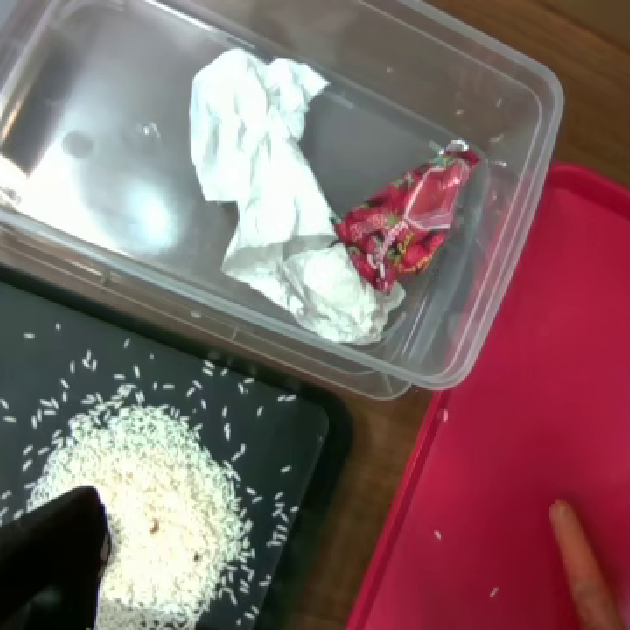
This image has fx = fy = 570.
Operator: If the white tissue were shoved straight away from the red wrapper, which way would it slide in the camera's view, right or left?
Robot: left
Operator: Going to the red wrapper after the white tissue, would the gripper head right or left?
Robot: right
